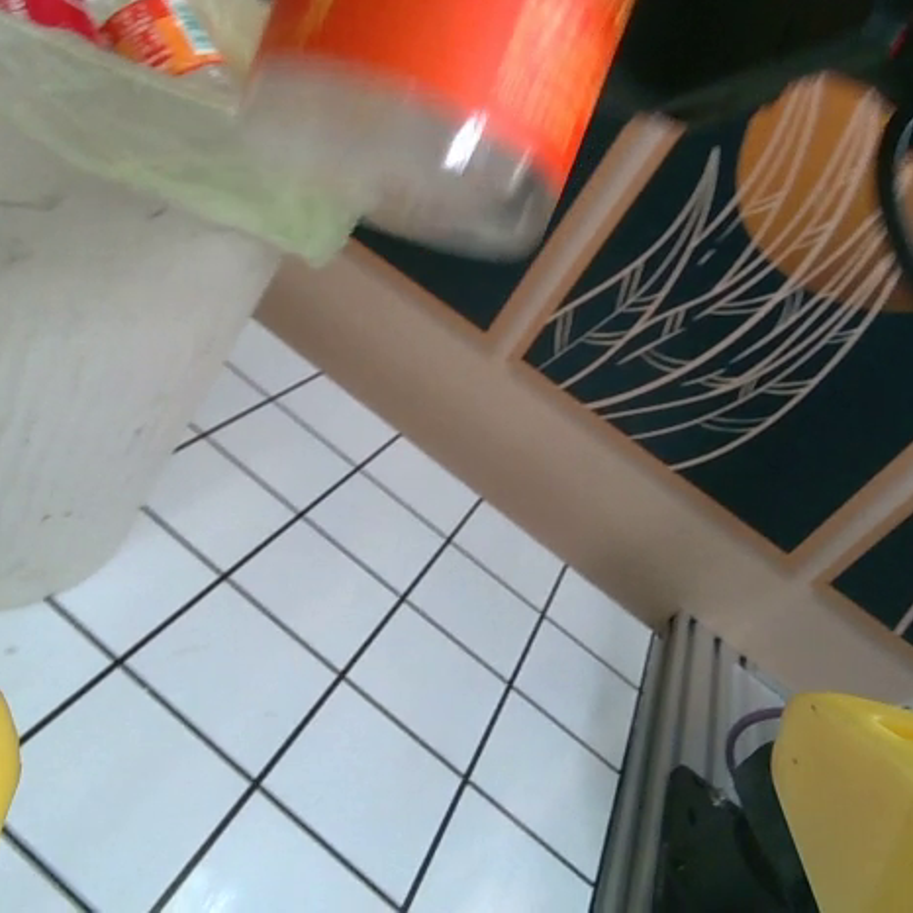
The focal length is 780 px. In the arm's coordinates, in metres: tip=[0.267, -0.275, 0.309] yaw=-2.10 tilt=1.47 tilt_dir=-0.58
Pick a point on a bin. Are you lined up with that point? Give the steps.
Bin: at (24, 241)
Spot straight below the gripper: below the picture
Error right in the picture ~ -0.108 m
Error up in the picture ~ 0.195 m
Picture right, in the arm's axes = (cos(yaw), sin(yaw)) = (cos(-2.10), sin(-2.10)) = (-0.505, -0.863)
Picture up, in the arm's axes = (-sin(yaw), cos(yaw)) = (0.863, -0.505)
Move = error right * picture right + error up * picture up = -0.108 * (-0.505, -0.863) + 0.195 * (0.863, -0.505) = (0.223, -0.005) m
New position = tip + move = (0.267, -0.275) + (0.223, -0.005) = (0.490, -0.280) m
Distance to move = sqrt(0.223**2 + (-0.005)**2) = 0.223 m
Lined up (within 0.02 m)? 0.223 >= 0.02, so no
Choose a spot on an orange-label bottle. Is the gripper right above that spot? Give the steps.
Orange-label bottle: at (512, 49)
Spot straight below the gripper: below the picture
Error right in the picture ~ -0.011 m
Error up in the picture ~ 0.091 m
Picture right, in the arm's axes = (cos(yaw), sin(yaw)) = (cos(-2.10), sin(-2.10)) = (-0.505, -0.863)
Picture up, in the arm's axes = (-sin(yaw), cos(yaw)) = (0.863, -0.505)
Move = error right * picture right + error up * picture up = -0.011 * (-0.505, -0.863) + 0.091 * (0.863, -0.505) = (0.084, -0.036) m
New position = tip + move = (0.267, -0.275) + (0.084, -0.036) = (0.351, -0.311) m
Distance to move = sqrt(0.084**2 + (-0.036)**2) = 0.091 m
Lined up (within 0.02 m)? 0.091 >= 0.02, so no
